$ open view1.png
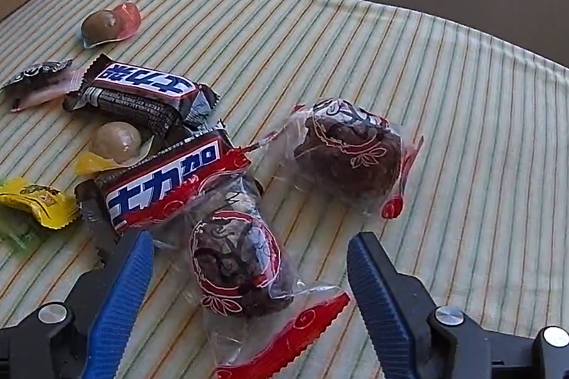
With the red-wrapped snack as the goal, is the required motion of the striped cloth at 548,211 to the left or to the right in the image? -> Left
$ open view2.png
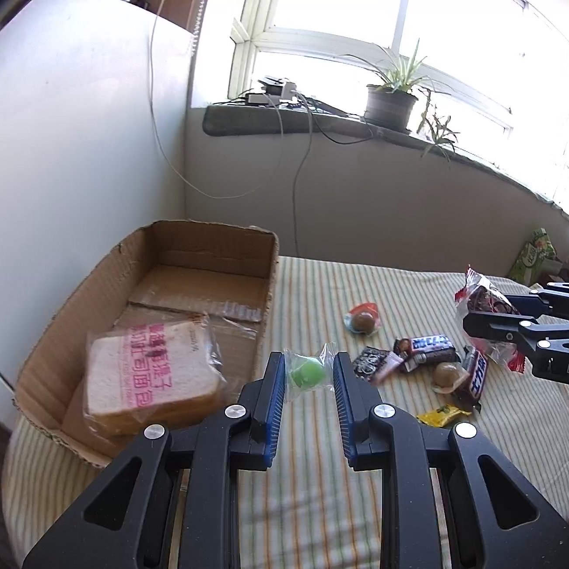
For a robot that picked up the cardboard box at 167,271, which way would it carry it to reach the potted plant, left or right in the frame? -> Right
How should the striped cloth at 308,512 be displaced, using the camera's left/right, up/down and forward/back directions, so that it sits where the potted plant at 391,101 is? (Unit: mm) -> 206 mm right; 621 mm up; 397 mm forward
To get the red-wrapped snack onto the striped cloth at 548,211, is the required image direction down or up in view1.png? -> Down
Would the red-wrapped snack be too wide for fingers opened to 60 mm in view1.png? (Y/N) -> N
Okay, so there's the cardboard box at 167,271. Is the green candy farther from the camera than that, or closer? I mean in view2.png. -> Closer
